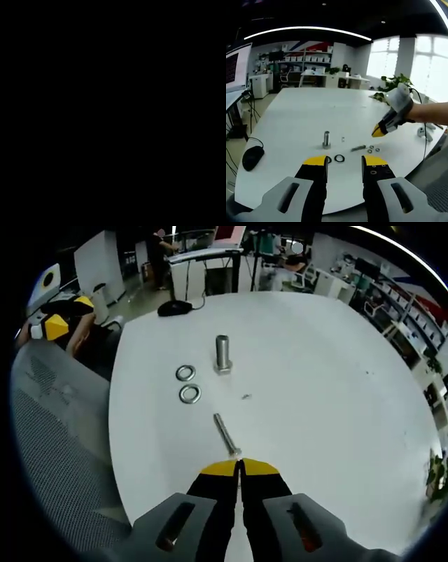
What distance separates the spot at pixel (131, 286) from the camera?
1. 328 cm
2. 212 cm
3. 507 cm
2. 212 cm
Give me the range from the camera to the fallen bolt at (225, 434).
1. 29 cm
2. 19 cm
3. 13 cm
2. 19 cm
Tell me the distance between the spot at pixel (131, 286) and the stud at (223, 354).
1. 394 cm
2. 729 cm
1. 394 cm
